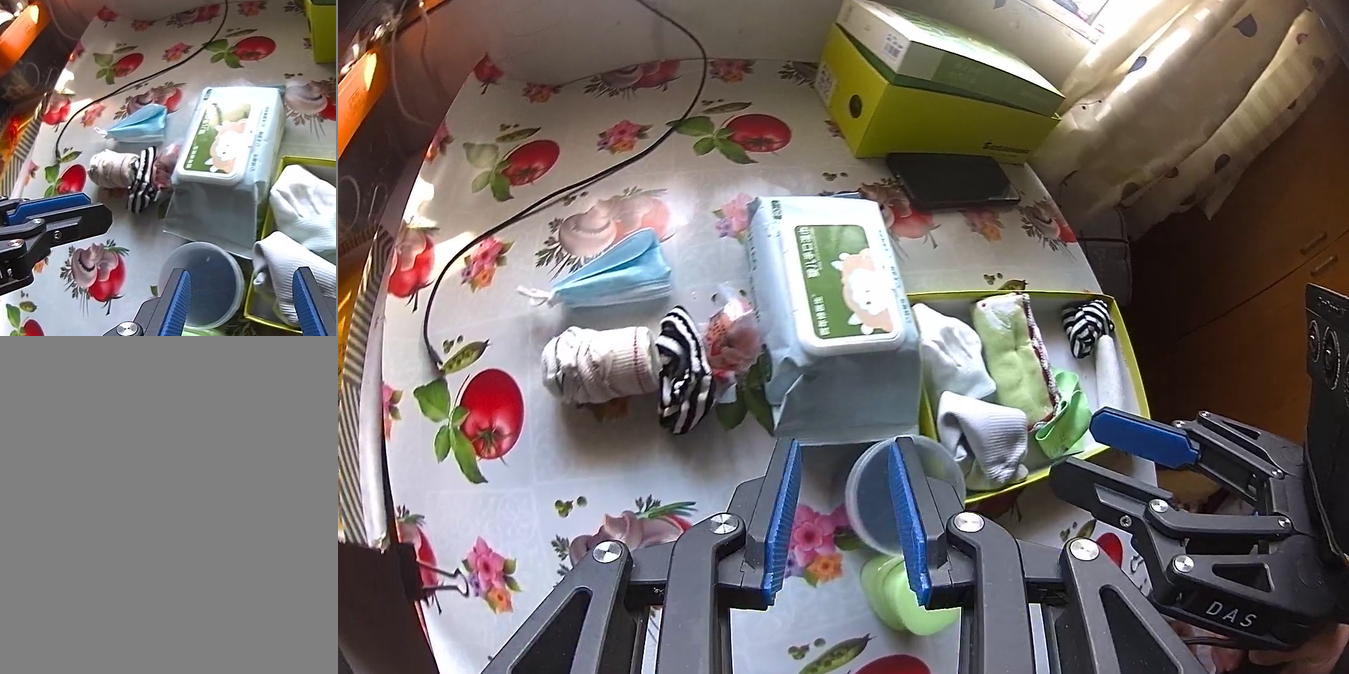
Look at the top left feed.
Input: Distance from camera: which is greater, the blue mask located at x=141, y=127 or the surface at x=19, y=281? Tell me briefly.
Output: The blue mask located at x=141, y=127, I'd say.
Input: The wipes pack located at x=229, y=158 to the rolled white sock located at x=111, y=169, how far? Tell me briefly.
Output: Looks like 16.3 cm.
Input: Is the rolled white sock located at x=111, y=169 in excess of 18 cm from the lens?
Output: Yes
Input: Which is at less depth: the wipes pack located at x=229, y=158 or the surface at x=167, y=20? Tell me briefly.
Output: the wipes pack located at x=229, y=158
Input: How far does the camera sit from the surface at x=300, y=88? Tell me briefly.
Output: About 31.7 cm from the camera.
